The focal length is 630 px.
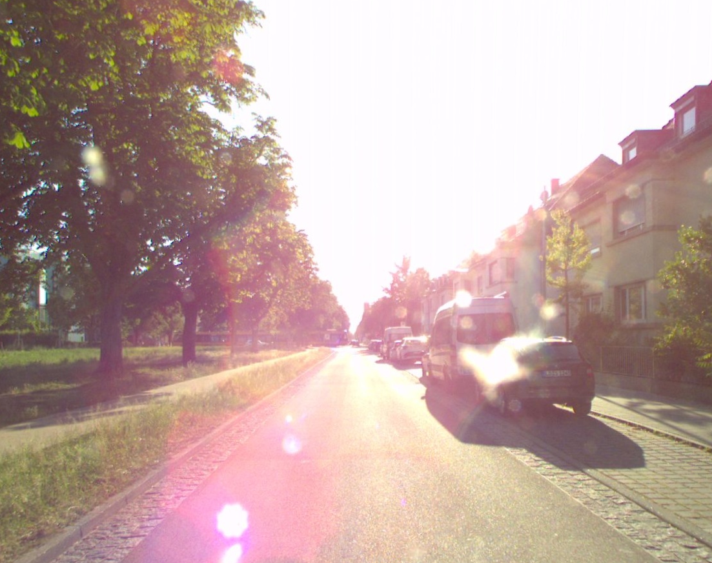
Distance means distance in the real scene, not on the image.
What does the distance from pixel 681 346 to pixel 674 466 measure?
781 centimetres

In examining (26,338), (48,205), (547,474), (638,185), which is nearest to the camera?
(547,474)

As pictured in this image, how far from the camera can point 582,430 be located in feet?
32.1

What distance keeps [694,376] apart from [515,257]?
26109 millimetres

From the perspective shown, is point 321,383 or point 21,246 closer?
point 321,383

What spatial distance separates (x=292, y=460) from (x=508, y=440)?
3392mm

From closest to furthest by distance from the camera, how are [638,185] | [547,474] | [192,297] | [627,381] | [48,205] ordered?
[547,474] < [627,381] < [48,205] < [638,185] < [192,297]

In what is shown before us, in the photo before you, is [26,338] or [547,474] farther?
[26,338]

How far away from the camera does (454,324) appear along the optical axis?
16.9 meters

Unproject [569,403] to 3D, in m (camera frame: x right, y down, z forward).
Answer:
(4.08, 2.34, 11.99)

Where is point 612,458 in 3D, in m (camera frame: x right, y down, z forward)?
(3.13, 2.16, 7.60)

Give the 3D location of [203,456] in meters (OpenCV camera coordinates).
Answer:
(-2.03, 2.29, 8.07)

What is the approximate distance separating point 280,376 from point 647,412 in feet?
42.9

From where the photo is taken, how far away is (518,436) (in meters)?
9.47

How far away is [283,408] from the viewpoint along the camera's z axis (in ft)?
44.7

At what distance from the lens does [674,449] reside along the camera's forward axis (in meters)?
8.08

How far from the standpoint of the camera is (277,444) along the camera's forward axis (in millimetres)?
8719

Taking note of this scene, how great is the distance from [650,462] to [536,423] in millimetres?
3446

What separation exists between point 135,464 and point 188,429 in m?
2.65

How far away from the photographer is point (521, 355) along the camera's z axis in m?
11.4

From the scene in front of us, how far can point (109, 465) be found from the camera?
22.6ft

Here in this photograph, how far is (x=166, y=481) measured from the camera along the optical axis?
6.68m

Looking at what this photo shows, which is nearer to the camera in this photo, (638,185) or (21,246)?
(638,185)
